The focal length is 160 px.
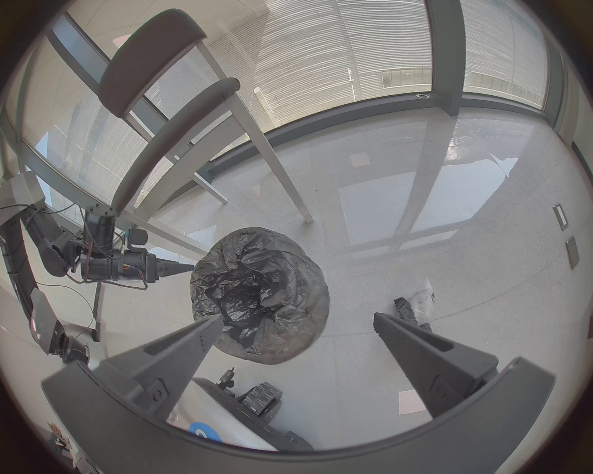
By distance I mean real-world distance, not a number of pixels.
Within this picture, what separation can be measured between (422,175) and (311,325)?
22.89 inches

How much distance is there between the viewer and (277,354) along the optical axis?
0.208 meters

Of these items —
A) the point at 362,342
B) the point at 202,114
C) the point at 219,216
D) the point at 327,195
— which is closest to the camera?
the point at 202,114

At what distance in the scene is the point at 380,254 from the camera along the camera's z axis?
41.0 cm

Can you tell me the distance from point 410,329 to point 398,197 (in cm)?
50.3

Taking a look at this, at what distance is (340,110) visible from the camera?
2.163 feet

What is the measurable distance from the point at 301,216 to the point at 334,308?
0.322 meters

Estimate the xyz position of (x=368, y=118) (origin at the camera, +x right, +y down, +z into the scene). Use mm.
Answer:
(366, -597, 647)

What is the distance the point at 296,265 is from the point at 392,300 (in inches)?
11.72

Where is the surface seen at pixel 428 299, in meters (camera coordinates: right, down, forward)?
(0.279, 0.130, 0.261)

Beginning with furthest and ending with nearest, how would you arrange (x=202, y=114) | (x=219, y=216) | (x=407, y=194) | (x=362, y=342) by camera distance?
(x=219, y=216) → (x=407, y=194) → (x=362, y=342) → (x=202, y=114)

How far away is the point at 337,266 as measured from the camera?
447 millimetres

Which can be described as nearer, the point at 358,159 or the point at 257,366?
the point at 257,366

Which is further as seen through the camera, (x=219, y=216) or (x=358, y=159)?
(x=219, y=216)

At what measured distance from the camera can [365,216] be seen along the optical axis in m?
0.471

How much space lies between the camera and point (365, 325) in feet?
1.167

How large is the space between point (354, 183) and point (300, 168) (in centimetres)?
25.4

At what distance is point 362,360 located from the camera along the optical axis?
1.053 ft

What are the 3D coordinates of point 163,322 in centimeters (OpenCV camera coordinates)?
(-70.6, 45.7, 63.9)

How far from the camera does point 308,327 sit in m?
0.210

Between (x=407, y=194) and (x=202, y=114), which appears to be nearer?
(x=202, y=114)

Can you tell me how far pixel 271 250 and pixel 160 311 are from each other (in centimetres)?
92.0

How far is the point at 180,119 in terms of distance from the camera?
6.96 inches
